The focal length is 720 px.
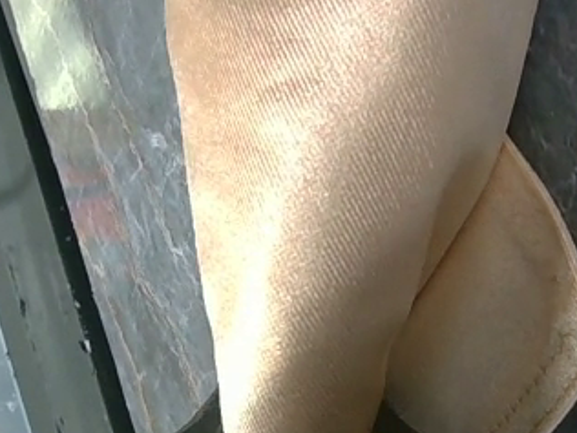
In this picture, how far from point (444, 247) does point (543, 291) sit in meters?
0.017

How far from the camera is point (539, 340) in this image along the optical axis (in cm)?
10.6

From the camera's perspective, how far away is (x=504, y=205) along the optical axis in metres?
0.106

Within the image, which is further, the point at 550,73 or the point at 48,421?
the point at 48,421

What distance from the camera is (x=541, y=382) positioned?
10.6 centimetres

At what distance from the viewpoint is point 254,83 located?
0.339 ft

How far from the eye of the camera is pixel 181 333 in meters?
0.213

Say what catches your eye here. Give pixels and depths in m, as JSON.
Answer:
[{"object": "napkin", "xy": [331, 121], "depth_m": 0.093}]

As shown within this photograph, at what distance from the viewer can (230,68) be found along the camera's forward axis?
0.350 feet

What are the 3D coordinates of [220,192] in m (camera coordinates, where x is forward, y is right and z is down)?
(0.108, -0.010, -0.003)

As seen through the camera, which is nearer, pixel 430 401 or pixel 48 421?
pixel 430 401

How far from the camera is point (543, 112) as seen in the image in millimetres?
104

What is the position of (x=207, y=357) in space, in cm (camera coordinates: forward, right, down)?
(20.3, -2.3, 4.0)

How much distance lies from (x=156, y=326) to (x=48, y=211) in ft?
0.307

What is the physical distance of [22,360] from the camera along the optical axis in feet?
1.167

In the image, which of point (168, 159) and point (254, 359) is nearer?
point (254, 359)

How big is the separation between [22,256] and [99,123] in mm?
121

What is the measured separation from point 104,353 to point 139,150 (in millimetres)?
102
